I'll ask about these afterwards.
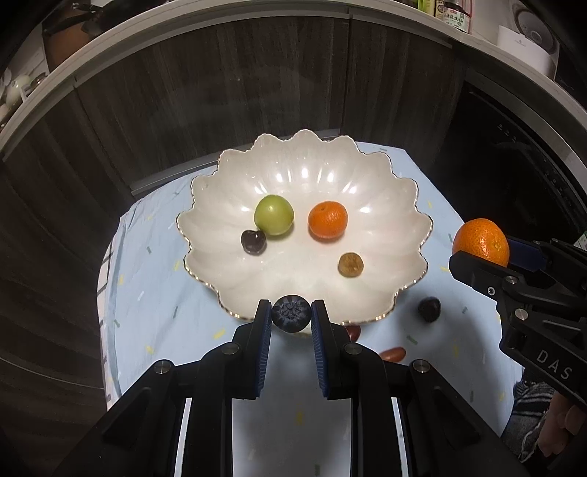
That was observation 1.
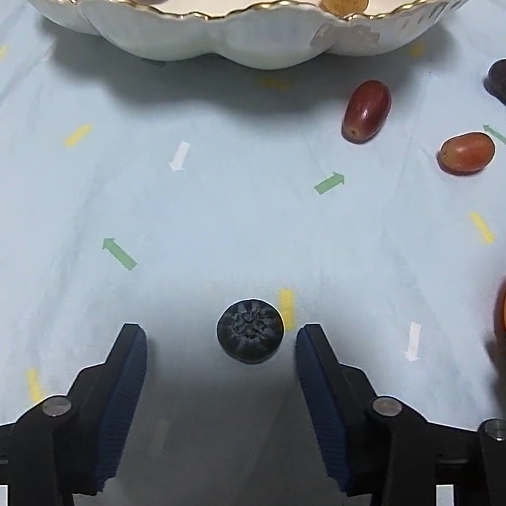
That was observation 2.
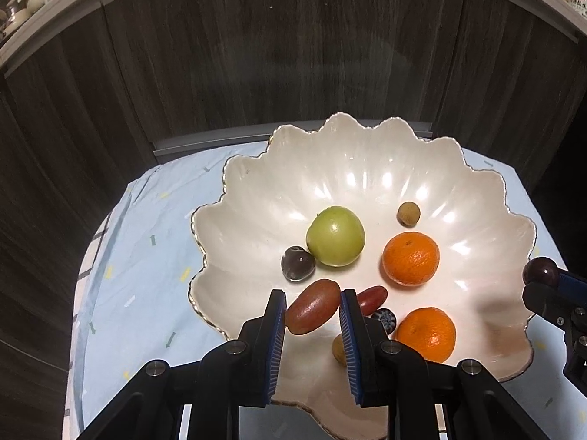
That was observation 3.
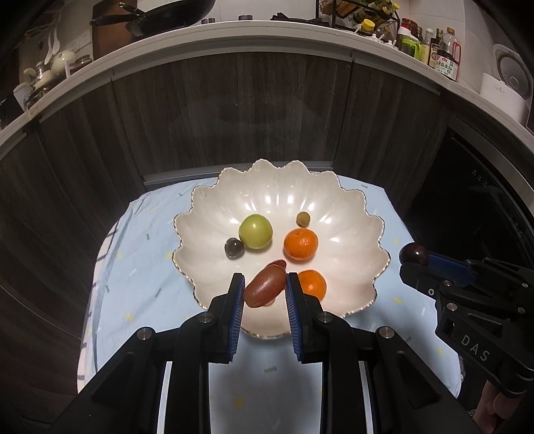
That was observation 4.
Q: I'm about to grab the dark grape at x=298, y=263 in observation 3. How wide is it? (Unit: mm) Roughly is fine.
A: 28 millimeters
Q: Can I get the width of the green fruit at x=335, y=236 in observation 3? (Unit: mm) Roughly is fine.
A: 47 millimeters
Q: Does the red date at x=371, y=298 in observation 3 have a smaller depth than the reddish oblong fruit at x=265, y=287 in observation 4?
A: Nope
